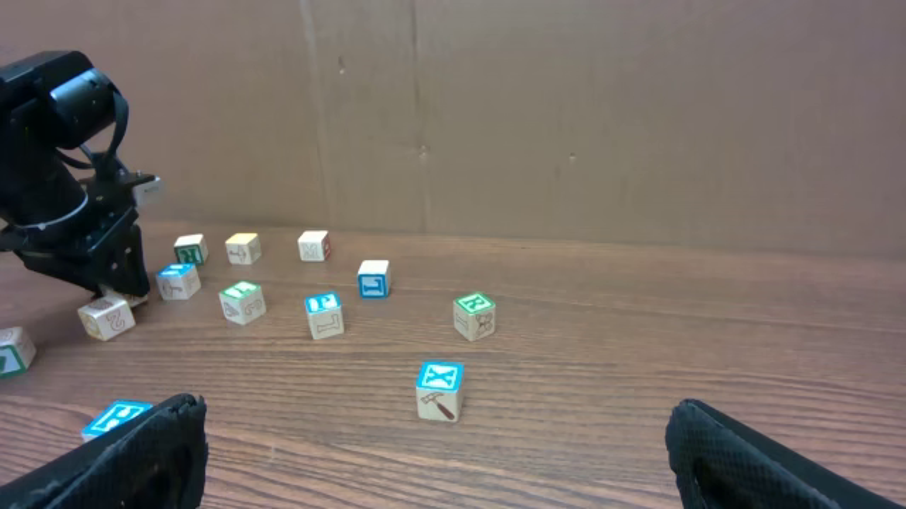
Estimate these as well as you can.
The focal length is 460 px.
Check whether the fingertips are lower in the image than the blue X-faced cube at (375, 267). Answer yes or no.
yes
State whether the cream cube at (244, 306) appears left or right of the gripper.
left
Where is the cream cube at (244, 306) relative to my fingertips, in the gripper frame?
left 20.5 centimetres, down 16.5 centimetres, forward 31.7 centimetres
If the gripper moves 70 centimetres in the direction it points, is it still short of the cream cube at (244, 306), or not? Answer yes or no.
no
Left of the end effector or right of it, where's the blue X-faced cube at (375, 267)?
left
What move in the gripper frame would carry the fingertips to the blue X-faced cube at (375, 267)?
left 8.1 centimetres, down 14.8 centimetres, forward 36.9 centimetres
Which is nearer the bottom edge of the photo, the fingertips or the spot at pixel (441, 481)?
the spot at pixel (441, 481)
